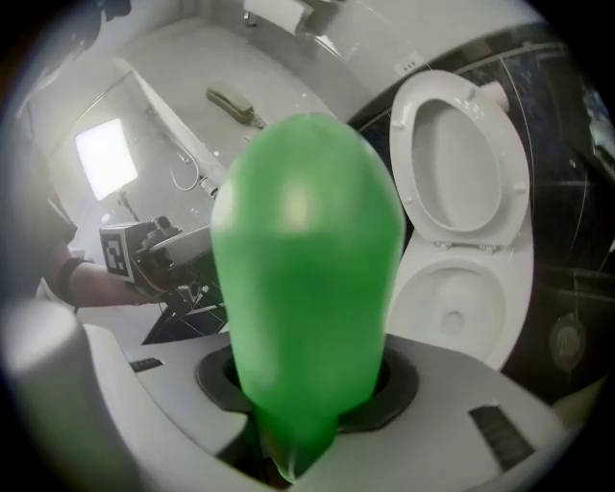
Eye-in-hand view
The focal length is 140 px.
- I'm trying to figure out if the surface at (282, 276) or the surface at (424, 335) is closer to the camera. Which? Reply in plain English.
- I'd say the surface at (282, 276).
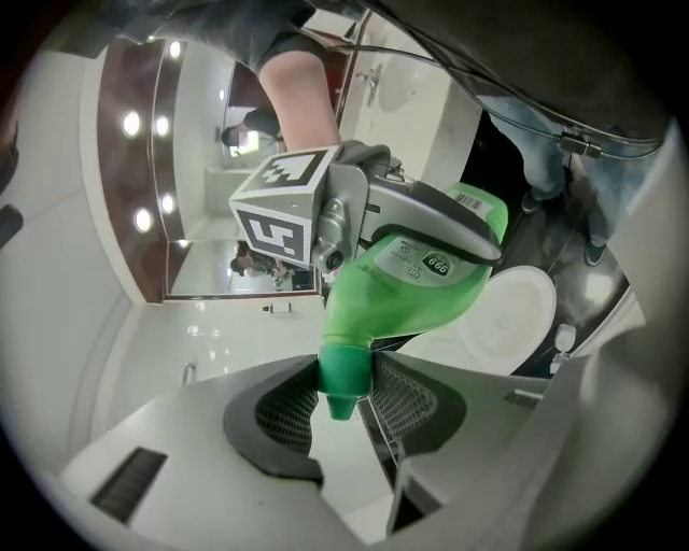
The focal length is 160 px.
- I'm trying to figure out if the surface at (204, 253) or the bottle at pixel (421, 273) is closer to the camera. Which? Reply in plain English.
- I'd say the bottle at pixel (421, 273).
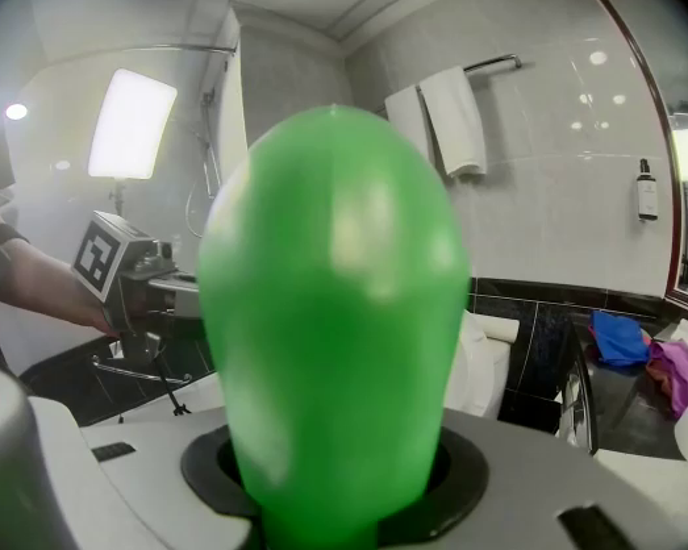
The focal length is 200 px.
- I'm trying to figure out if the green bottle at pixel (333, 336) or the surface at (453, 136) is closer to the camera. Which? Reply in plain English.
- I'd say the green bottle at pixel (333, 336).
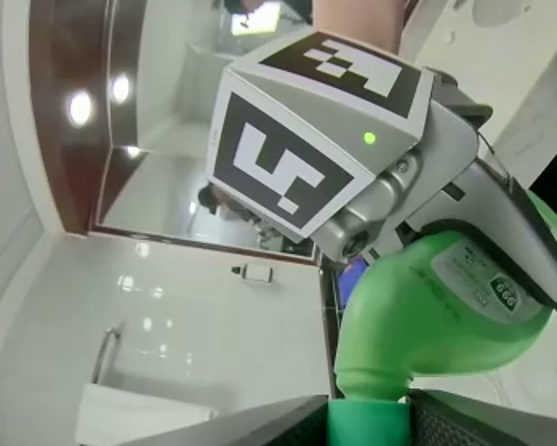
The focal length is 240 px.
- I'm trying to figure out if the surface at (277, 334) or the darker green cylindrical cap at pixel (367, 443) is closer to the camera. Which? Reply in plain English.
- I'd say the darker green cylindrical cap at pixel (367, 443).
